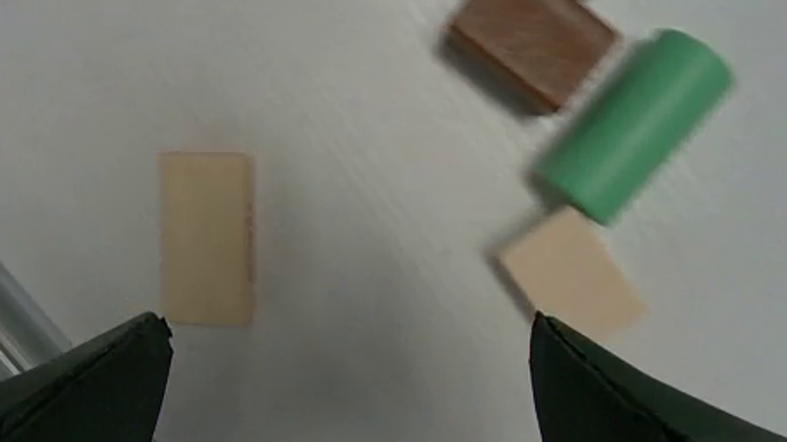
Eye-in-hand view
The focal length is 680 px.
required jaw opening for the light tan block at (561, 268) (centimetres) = 2.9
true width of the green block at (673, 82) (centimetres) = 2.9
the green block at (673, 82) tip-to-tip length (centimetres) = 6.1
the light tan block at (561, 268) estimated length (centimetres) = 4.4
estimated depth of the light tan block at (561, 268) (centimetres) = 22.3
